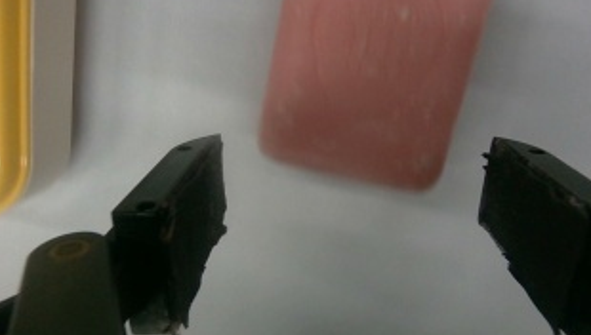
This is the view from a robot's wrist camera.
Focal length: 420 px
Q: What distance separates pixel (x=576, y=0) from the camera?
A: 117 mm
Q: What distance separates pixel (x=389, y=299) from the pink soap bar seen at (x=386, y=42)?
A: 95 mm
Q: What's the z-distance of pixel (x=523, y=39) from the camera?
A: 122 mm
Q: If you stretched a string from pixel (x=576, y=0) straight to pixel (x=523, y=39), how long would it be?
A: 18 mm
